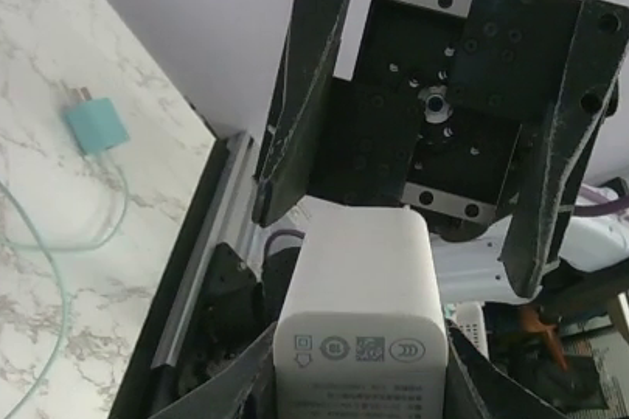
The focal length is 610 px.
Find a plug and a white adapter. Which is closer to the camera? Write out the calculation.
Plug: pixel (95, 123), depth ≈ 52.8 cm
White adapter: pixel (361, 345), depth ≈ 10.8 cm
Compare the depths: 10.8 < 52.8
Closer to the camera: white adapter
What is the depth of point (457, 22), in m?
0.246
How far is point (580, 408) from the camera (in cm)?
391.0
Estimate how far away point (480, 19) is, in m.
0.235
